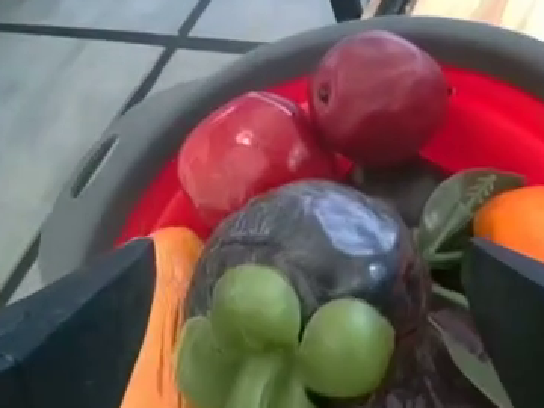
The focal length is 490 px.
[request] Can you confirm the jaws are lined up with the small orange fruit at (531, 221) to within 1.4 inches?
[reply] No
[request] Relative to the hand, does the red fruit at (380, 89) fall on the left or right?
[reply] With the gripper as reference, the red fruit at (380, 89) sits to the right.
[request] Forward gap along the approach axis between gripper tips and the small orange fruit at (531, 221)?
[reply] To be level with the small orange fruit at (531, 221), the gripper must still advance 21 millimeters.
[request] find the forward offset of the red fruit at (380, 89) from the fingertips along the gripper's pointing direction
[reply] The approach-axis offset between the TCP and the red fruit at (380, 89) is 50 millimeters.
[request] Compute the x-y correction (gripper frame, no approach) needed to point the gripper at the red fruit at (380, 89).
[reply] The alignment correction needed for the red fruit at (380, 89) in the gripper's own frame is 21 millimeters to the right and 29 millimeters up.
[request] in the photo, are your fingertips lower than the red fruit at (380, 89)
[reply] Yes.
